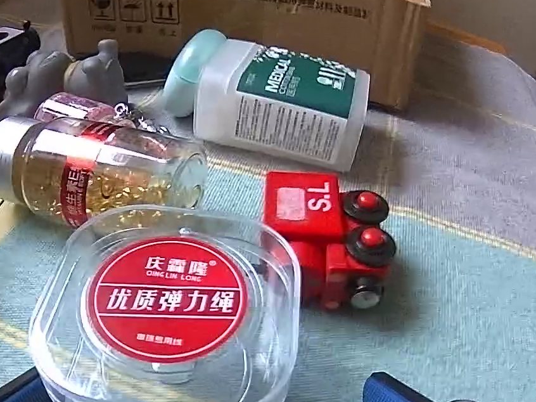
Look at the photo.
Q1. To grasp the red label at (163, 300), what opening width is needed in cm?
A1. 4.5

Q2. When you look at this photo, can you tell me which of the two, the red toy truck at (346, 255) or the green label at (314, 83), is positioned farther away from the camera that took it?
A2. green label

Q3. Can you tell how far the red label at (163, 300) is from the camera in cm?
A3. 12.9

